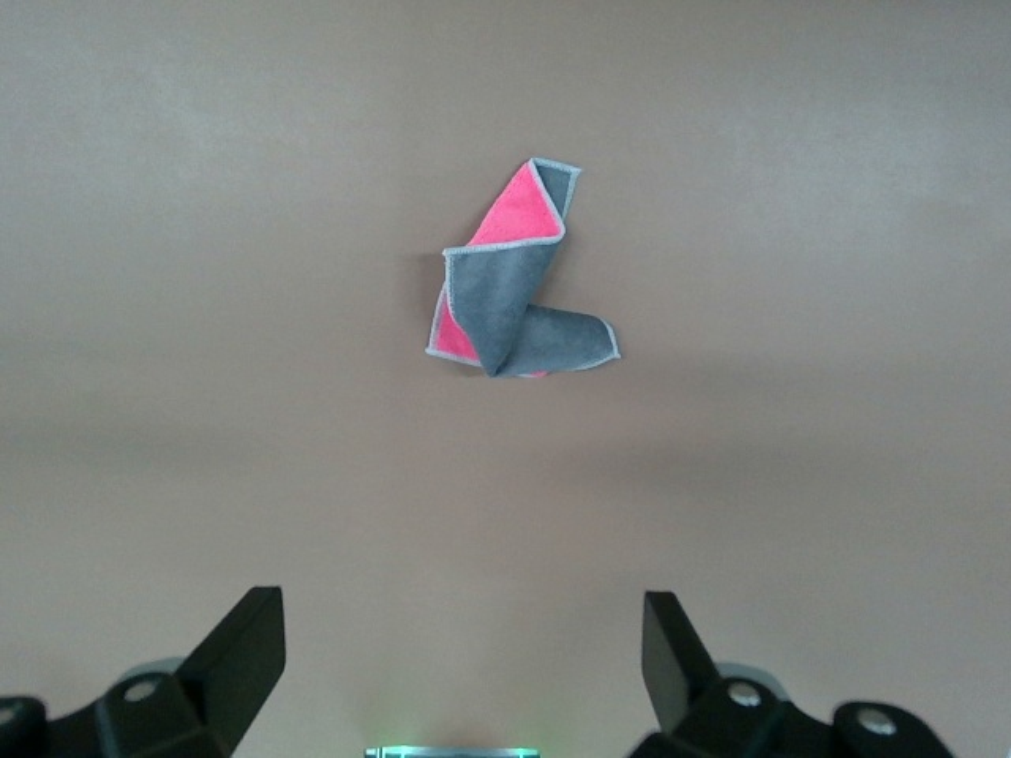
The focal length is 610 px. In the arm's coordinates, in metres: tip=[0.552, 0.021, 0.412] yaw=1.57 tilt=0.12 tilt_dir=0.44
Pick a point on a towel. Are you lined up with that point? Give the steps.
Towel: at (490, 327)
Going straight down, the gripper lands at: (469, 346)
Gap right in the image: about 0.018 m
Gap up in the image: about 0.024 m
Image right, in the arm's axes = (cos(yaw), sin(yaw)) = (cos(1.57), sin(1.57)) = (0.001, 1.000)
Image up, in the arm's axes = (-sin(yaw), cos(yaw)) = (-1.000, 0.001)
Move = gap right * image right + gap up * image up = 0.018 * (0.001, 1.000) + 0.024 * (-1.000, 0.001) = (-0.024, 0.018) m
Goal = tip + move = (0.552, 0.021) + (-0.024, 0.018) = (0.528, 0.039) m
Distance to move = sqrt((-0.024)^2 + 0.018^2) = 0.030 m
Lined up (within 0.02 m)? 0.030 >= 0.02, so no
